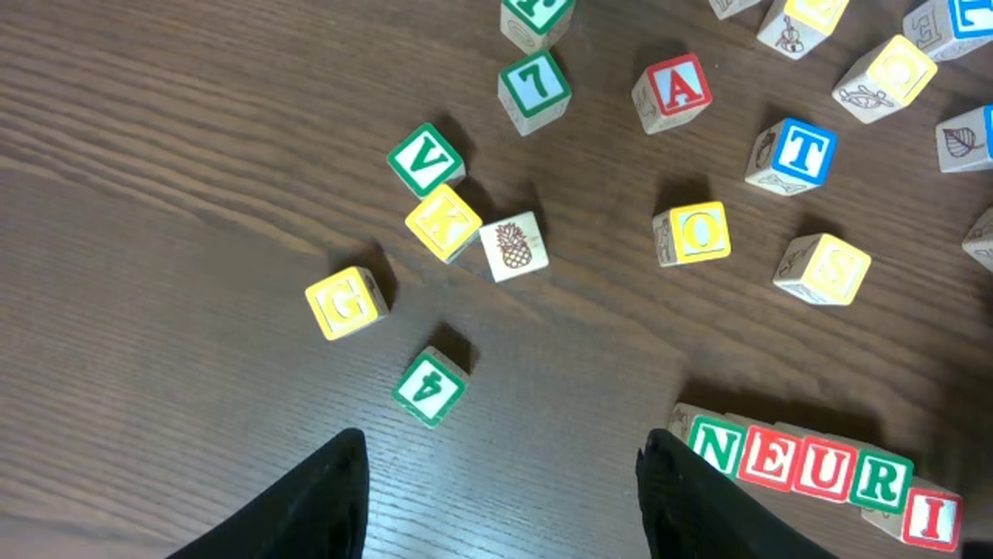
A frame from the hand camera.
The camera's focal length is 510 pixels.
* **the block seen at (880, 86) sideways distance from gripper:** right 20.8 centimetres
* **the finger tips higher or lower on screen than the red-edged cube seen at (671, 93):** lower
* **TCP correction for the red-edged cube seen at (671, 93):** right 9.2 centimetres; up 4.3 centimetres
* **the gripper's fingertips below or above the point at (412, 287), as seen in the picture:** below
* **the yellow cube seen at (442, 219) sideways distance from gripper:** left 2.9 centimetres
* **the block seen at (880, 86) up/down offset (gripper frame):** up 4.8 centimetres
